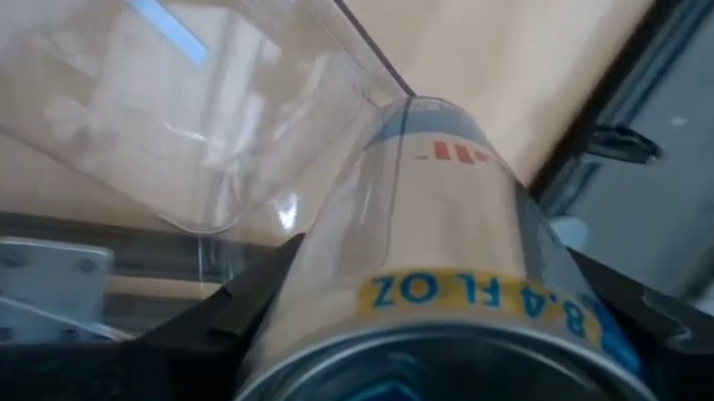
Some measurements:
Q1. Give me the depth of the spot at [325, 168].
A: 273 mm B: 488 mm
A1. A

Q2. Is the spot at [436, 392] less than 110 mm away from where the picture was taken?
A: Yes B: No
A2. A

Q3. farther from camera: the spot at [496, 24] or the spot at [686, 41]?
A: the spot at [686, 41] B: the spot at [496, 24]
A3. A

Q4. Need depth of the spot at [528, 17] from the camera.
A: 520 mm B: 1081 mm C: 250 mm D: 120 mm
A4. C

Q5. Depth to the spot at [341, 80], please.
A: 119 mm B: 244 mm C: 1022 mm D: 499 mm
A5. B

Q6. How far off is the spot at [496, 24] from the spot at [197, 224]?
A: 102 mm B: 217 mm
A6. B

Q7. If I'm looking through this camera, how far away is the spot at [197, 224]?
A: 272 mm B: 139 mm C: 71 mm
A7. A

